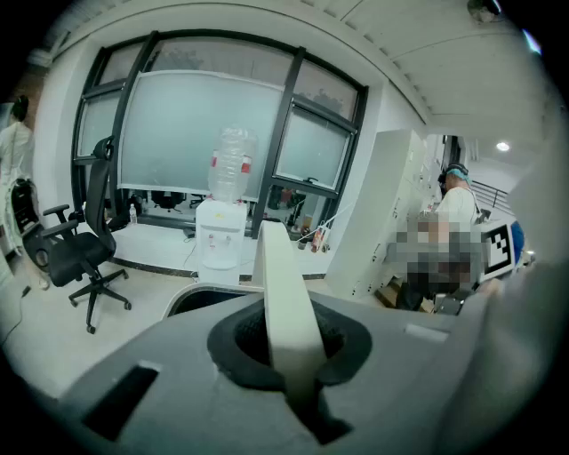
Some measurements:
Q: Give me the range from the camera to the point at (265,150).
A: 123.3cm or so.
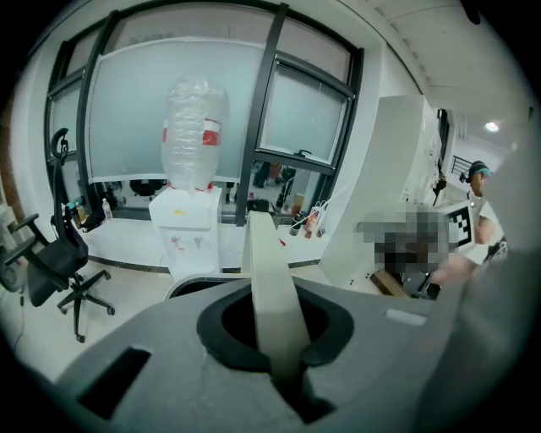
Q: Give me the range from the camera to the point at (317,298).
A: 6.9cm or so.
